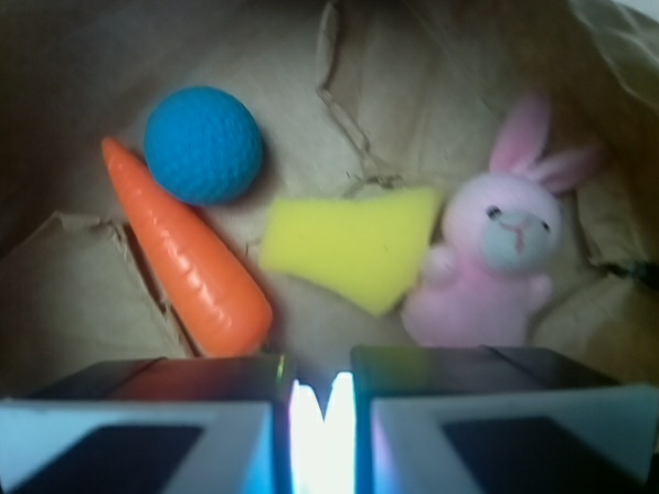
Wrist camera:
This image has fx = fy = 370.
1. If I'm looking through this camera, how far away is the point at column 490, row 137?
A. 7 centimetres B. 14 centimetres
B
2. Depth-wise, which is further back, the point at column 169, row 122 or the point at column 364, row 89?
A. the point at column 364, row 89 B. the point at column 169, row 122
A
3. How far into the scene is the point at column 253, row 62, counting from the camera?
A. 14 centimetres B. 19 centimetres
A
